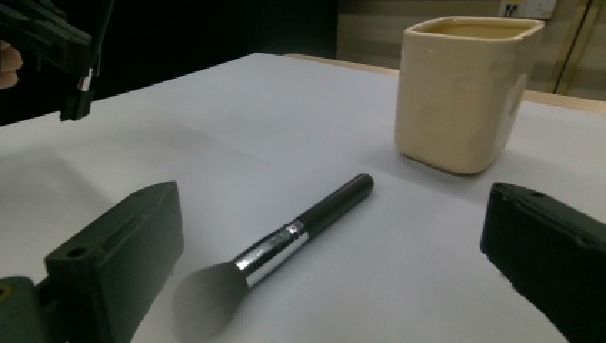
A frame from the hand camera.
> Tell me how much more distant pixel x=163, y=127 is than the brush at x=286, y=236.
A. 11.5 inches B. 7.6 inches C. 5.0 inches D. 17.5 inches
B
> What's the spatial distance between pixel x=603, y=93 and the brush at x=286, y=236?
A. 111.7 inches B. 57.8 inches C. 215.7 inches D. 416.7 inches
B
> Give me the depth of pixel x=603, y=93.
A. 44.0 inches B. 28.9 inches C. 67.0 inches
A
